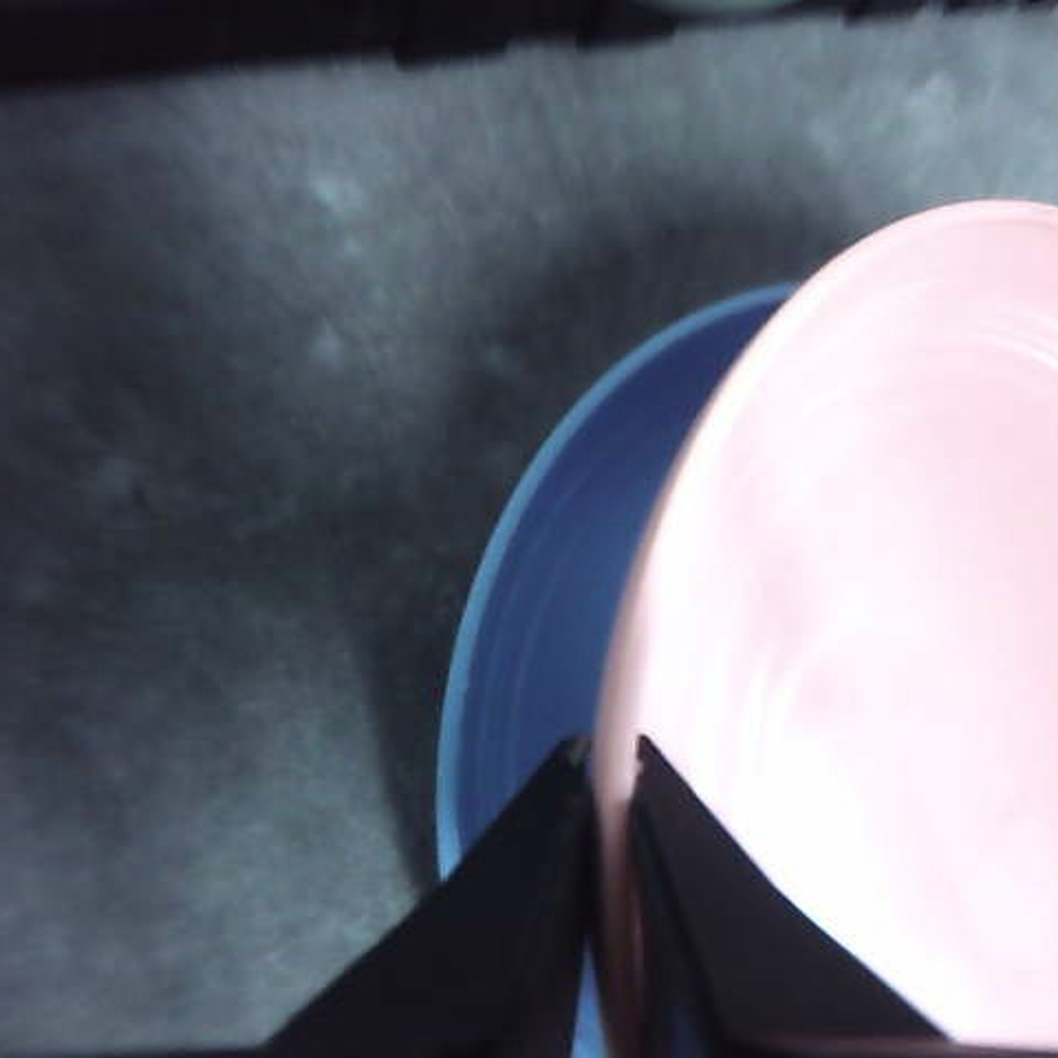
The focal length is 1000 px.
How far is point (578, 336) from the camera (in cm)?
21.3
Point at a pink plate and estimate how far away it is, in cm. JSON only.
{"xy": [955, 627], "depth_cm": 16.4}
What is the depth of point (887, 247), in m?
0.149
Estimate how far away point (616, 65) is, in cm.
23.0
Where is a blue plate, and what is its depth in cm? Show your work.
Position in the image: (538, 616)
Edge pixels: (439, 858), (683, 320)
Apparent span = sqrt((683 - 439)**2 + (858 - 320)**2) = 591 px
Real span ~ 10.5 cm
Depth = focal length * real span / apparent span = 1000 * 10.5 / 591 = 17.8 cm
